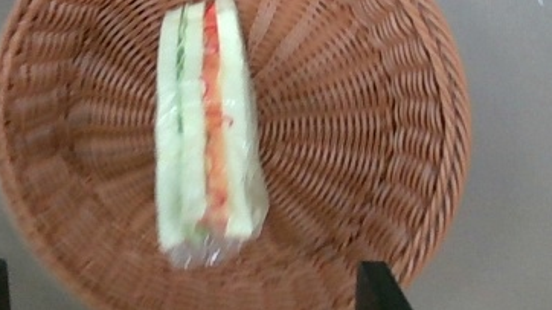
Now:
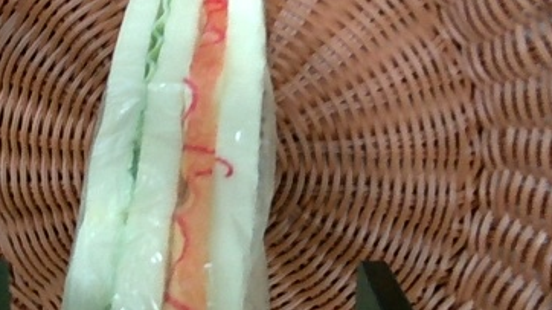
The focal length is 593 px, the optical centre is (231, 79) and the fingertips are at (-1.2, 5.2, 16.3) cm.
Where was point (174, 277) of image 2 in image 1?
[210, 178]
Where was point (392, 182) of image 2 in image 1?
[338, 119]
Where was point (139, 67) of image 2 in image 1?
[174, 74]
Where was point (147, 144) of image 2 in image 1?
[185, 115]
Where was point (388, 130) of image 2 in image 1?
[329, 87]
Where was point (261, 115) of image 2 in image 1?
[244, 89]
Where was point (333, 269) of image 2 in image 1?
[311, 179]
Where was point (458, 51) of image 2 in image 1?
[366, 31]
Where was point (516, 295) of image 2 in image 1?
[420, 175]
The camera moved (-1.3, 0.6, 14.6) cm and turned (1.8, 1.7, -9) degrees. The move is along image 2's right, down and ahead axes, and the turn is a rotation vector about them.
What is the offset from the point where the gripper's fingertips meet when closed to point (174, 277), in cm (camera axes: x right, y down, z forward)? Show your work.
In image 1: (210, 178)
Lens distortion: small
Corrected for the turn = (210, 178) rotated by (-1.8, -1.7, 9) degrees = (175, 191)
Shift in y = 191 - 277 = -86 px
Pixels from centre = 191 - 79 = 112 px
Depth = (focal length · move down - pixels from centre · move ahead) / shift = (593 · 0.6 - 112 · 14.6) / (-86) = (355.8 - 1635.2) / (-86) = -1279.4 / (-86) = 14.9 cm
Right of the camera = (x - centre x) · depth / focal length = (174 - 231) · 14.9 / 593 = -1.4 cm
Down from the camera = (y - centre y) · depth / focal length = (277 - 79) · 14.9 / 593 = 5.0 cm
From the fingertips = (right, down, depth) - fingertips = (-1.4, 5.0, 14.9) - (-1.2, 5.2, 16.3) = (-0.2, -0.2, -1.4) cm
Would closing now pinch that exact spot? yes
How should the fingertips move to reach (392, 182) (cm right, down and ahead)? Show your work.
In image 1: (338, 119)
Lens distortion: small
Corrected for the turn = (338, 119) rotated by (-1.8, -1.7, 9) degrees = (311, 152)
Shift in x = 311 - 392 = -81 px
Pixels from centre = 311 - 231 = 80 px
Depth = (focal length · move right - pixels from centre · move ahead) / shift = (593 · (-1.3) - 80 · 14.6) / (-81) = (-770.9 - 1168) / (-81) = -1938.9 / (-81) = 23.9 cm
Right of the camera = (x - centre x) · depth / focal length = (392 - 231) · 23.9 / 593 = 6.5 cm
Down from the camera = (y - centre y) · depth / focal length = (182 - 79) · 23.9 / 593 = 4.2 cm
From the fingertips = (right, down, depth) - fingertips = (6.5, 4.2, 23.9) - (-1.2, 5.2, 16.3) = (7.7, -1.0, 7.6) cm
Would closing now pinch that exact spot? no
